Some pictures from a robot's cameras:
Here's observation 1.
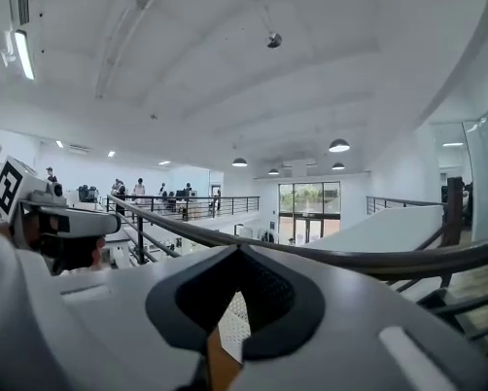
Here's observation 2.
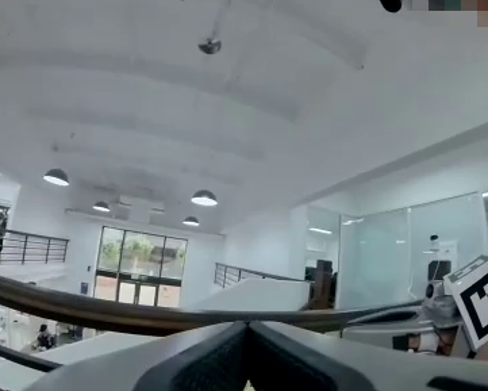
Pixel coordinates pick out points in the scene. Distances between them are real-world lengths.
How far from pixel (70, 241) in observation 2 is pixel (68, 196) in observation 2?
About 1.48 m.
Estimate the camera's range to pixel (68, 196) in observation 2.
About 5.49 m.
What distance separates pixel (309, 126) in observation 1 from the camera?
About 4.27 m.
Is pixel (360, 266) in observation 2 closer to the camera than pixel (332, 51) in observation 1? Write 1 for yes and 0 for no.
0
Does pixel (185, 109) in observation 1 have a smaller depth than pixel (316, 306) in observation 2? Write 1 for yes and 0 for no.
0
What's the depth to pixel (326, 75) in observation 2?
About 2.57 m.
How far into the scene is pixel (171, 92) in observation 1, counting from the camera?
About 2.81 m.
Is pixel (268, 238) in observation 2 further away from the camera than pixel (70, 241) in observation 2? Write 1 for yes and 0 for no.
0
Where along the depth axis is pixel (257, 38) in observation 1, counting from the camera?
About 1.57 m.
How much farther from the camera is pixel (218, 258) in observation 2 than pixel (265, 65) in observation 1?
4.48 m.
